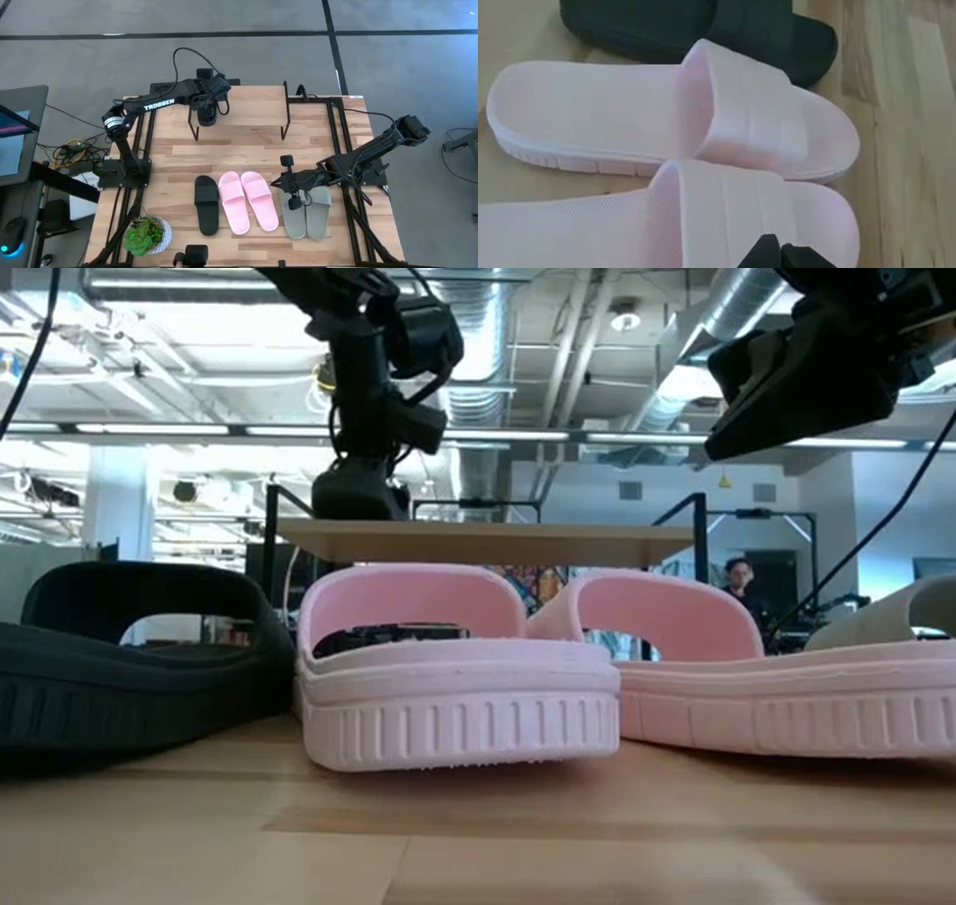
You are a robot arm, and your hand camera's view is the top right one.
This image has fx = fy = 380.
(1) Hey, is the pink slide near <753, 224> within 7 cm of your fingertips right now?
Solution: no
